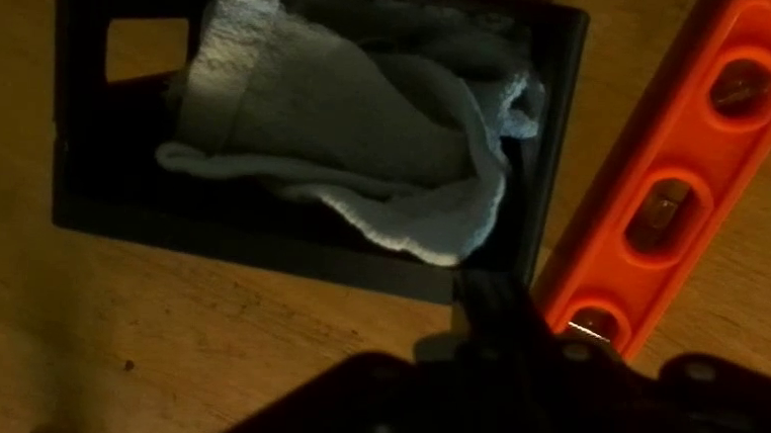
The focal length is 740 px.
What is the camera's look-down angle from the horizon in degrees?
72
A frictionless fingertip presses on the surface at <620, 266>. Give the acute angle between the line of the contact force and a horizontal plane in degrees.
85
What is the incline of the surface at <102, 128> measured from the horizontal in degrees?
73
